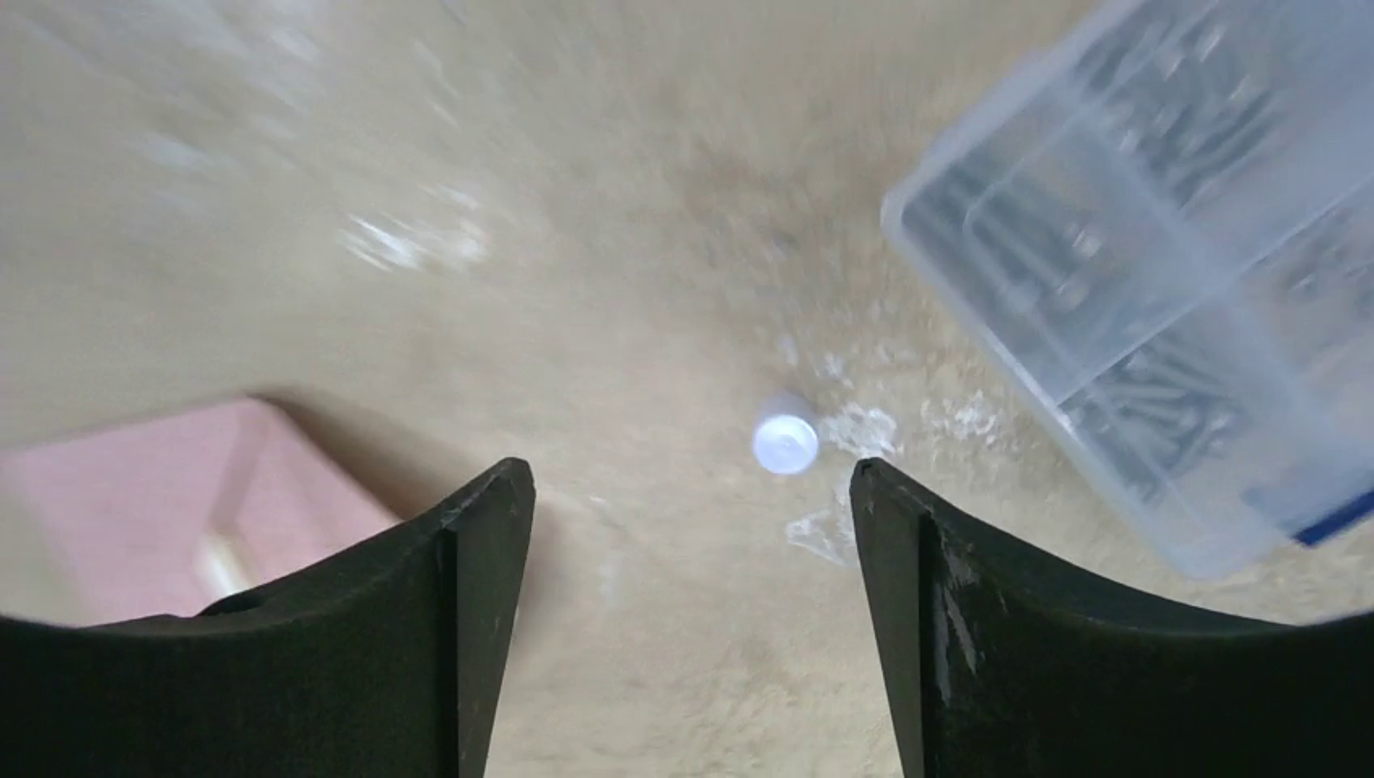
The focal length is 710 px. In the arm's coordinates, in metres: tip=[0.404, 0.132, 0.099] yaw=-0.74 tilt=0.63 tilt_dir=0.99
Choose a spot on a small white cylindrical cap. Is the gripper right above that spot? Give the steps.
Small white cylindrical cap: pixel (785, 433)
Spot straight below the gripper: (721, 429)
Gap right in the picture ≈ 0.019 m
Gap up in the picture ≈ 0.004 m
Picture right, in the arm's axes = (cos(yaw), sin(yaw)) = (cos(-0.74), sin(-0.74)) = (0.738, -0.674)
Picture up, in the arm's axes = (-sin(yaw), cos(yaw)) = (0.674, 0.738)
Move = gap right × picture right + gap up × picture up = 0.019 × (0.738, -0.674) + 0.004 × (0.674, 0.738) = (0.017, -0.010) m
Target = tip + move = (0.404, 0.132) + (0.017, -0.010) = (0.421, 0.122) m
Length of the move = √(0.017² + (-0.010)²) = 0.01972 m
Lined up (within 0.02 m)? 0.01972 < 0.02, so yes
